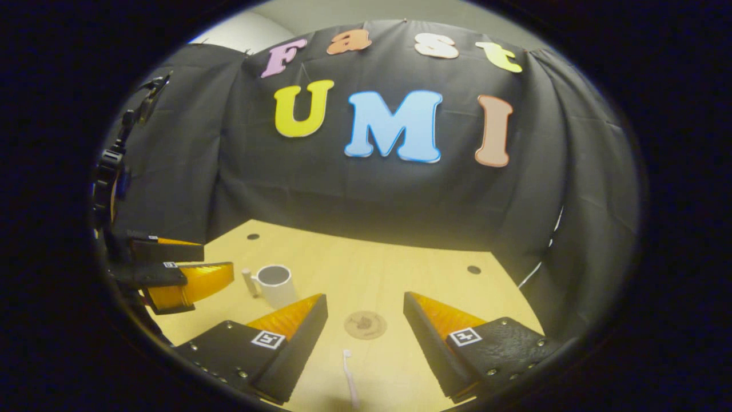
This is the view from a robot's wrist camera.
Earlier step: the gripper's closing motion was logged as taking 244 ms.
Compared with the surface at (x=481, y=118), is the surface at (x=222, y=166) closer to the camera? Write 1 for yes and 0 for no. 0
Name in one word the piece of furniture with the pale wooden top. Table
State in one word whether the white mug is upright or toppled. Upright
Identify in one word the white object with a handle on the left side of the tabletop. Mug
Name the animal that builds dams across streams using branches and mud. The beaver
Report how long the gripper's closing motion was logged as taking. 244 ms
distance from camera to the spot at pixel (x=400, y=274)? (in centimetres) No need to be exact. 47 cm.
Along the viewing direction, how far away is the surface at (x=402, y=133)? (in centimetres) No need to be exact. 56 cm.
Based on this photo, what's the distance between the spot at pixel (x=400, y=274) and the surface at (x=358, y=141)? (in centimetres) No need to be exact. 51 cm.
